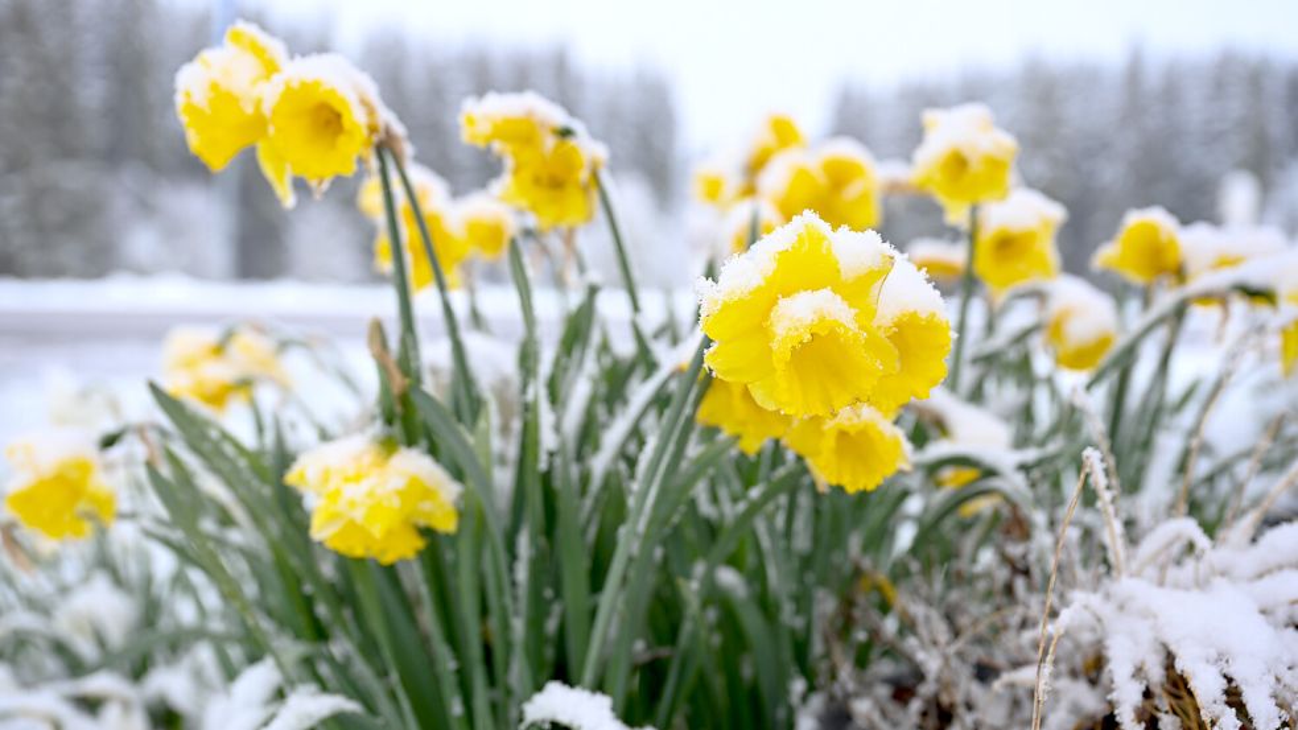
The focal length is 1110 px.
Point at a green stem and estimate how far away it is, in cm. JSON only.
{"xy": [638, 516], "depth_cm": 42.9}
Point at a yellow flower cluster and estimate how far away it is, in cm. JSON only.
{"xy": [821, 345], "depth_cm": 30.8}
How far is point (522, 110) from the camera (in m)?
0.54
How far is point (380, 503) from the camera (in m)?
0.44
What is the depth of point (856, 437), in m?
0.41
